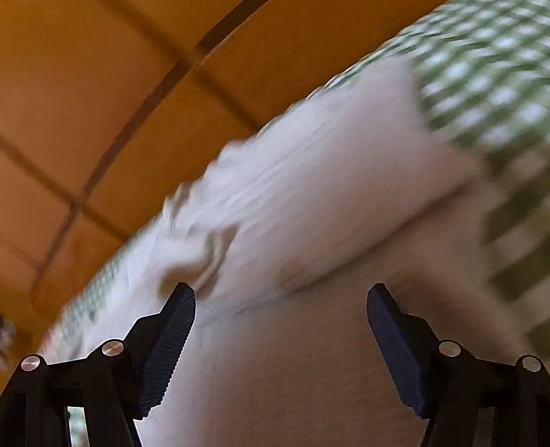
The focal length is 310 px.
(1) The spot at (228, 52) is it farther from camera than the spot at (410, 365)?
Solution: yes
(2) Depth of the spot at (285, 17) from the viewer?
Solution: 345 mm
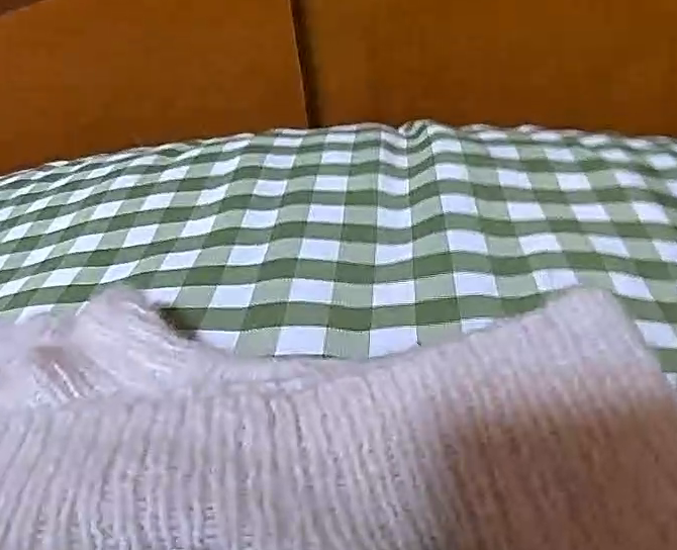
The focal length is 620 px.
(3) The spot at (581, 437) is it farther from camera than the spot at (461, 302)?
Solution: no
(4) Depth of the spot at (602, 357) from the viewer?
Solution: 147 mm
